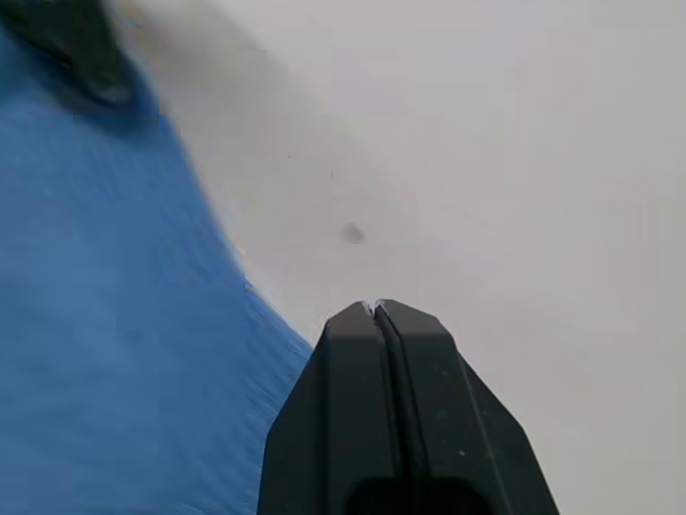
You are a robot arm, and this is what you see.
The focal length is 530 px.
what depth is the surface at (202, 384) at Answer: 4.7 inches
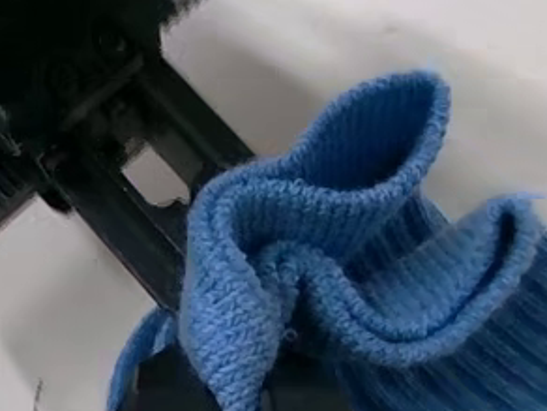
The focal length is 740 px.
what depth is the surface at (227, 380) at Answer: 2.9 inches
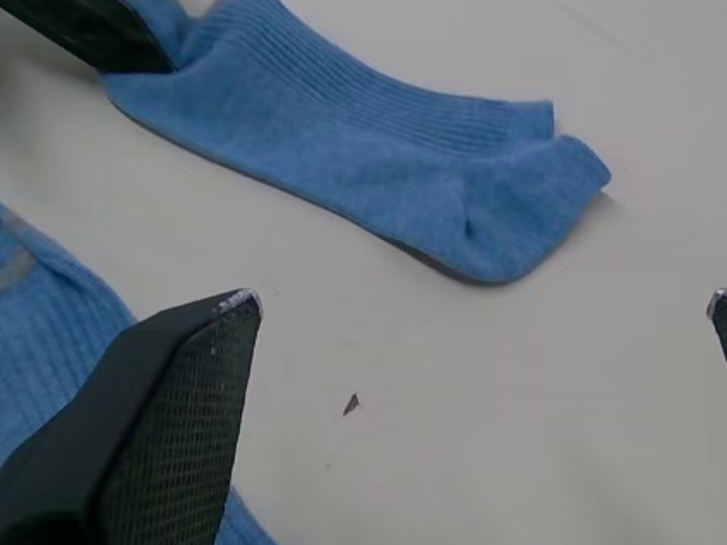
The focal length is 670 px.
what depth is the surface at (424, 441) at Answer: 7.6 inches
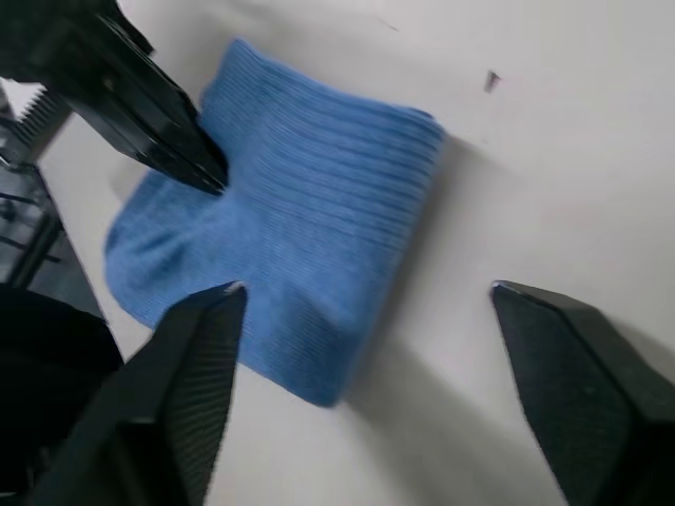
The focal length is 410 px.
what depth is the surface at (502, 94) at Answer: 4.7 inches
